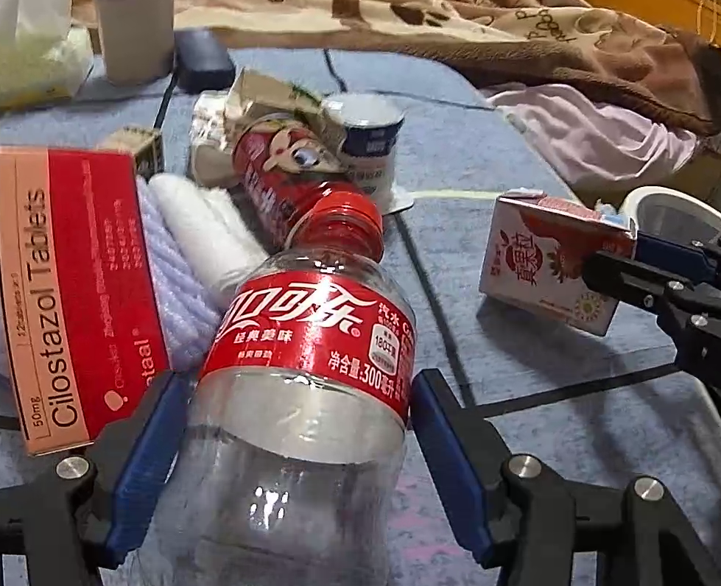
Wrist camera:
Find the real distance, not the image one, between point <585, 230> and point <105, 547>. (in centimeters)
About 19.9 centimeters.
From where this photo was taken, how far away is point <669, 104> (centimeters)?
Maybe 72.0 centimeters.
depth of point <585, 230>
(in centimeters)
Estimated at 18.1 centimeters.
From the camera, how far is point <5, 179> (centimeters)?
That's 11.7 centimeters.
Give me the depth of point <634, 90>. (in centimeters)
Depth: 71.2 centimeters.
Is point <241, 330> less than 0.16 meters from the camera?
Yes.
